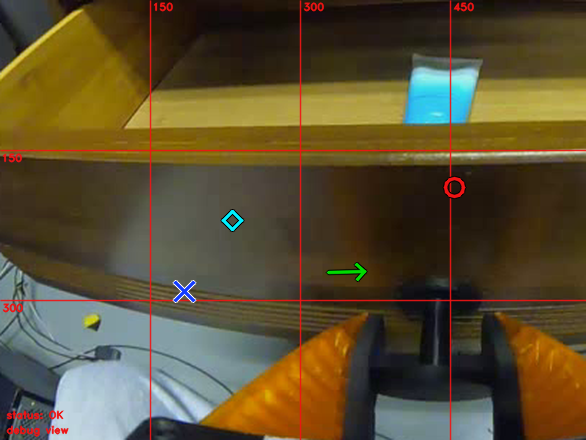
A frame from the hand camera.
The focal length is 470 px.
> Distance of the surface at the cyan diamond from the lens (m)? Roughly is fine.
0.13
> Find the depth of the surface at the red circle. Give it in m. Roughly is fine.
0.10
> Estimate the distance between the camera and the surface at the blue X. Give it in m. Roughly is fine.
0.17
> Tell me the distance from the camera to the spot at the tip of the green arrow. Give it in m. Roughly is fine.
0.13
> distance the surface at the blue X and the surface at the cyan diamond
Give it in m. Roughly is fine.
0.06
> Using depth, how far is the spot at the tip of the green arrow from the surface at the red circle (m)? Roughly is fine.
0.05
